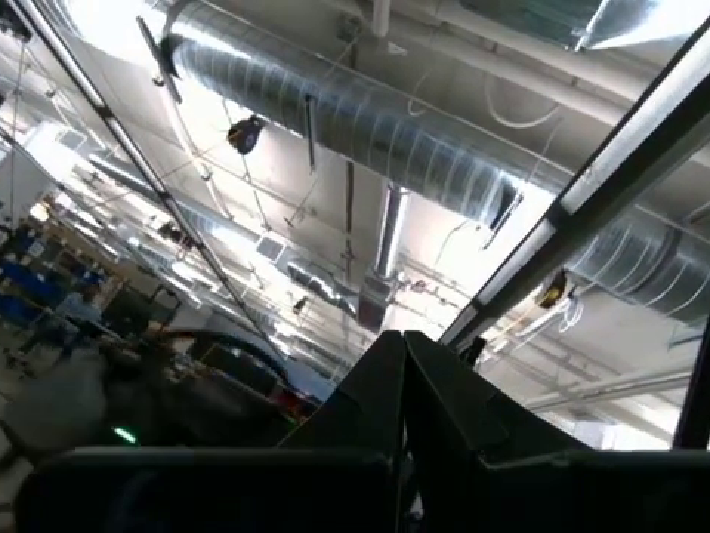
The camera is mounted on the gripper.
Compute the norm of the vector from the point at (485, 129) to the point at (346, 282). Use metres. A rough figure will do. Reply in plain English.
=> Straight-line distance, the point at (485, 129) to the point at (346, 282): 3.1 m.
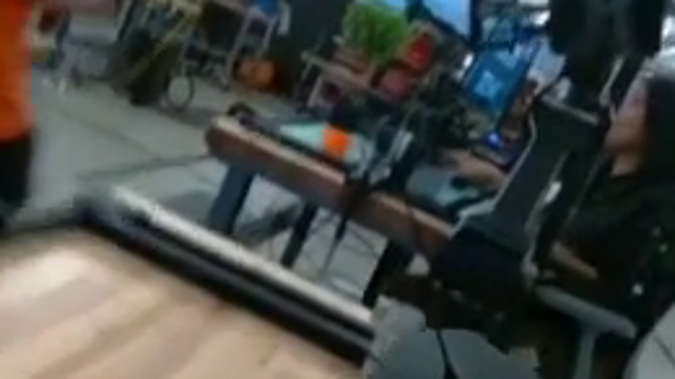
Compute the norm of the vector from the point at (247, 123) to the point at (320, 9). Use metres. A rough figure will do. Reply in plain English.
=> Straight-line distance, the point at (247, 123) to the point at (320, 9): 3.8 m.
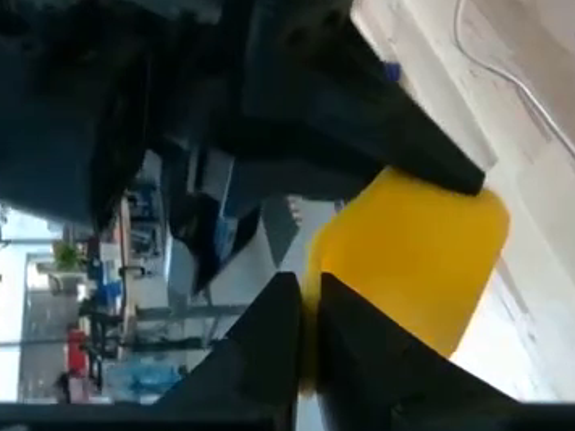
Compute the norm of the vector from the point at (57, 25) to the point at (527, 176). Use metres. A rough figure will do. Reply in plain English.
=> Straight-line distance, the point at (57, 25) to the point at (527, 176): 0.4 m.
